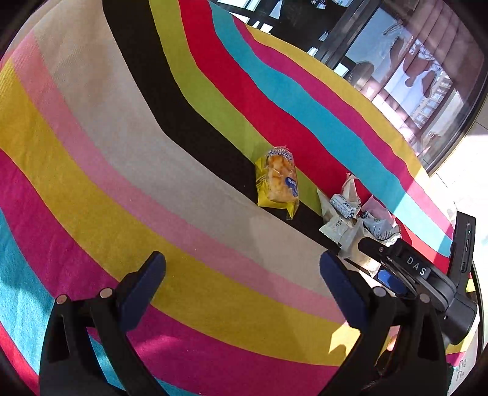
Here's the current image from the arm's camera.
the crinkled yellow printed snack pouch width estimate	4.0 cm
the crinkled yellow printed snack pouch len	6.2 cm
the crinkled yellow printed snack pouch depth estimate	16.9 cm
